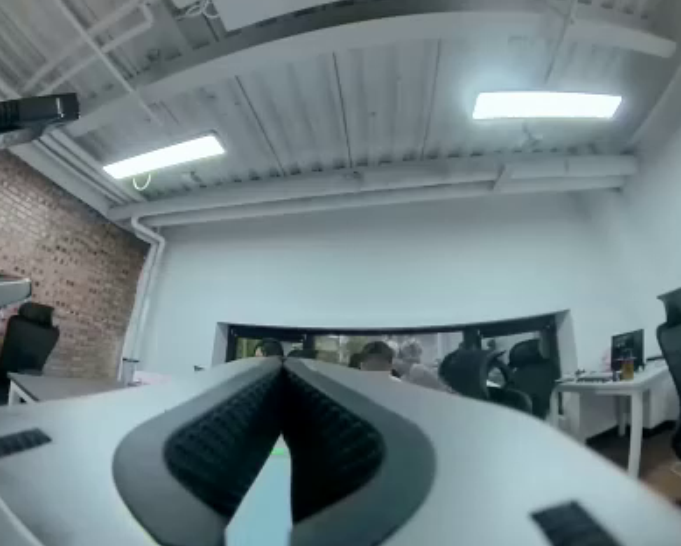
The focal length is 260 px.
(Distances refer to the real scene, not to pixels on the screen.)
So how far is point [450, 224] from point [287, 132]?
1.83 m

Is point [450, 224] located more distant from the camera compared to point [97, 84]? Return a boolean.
true

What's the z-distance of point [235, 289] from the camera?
2.68 m

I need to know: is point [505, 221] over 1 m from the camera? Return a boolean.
true

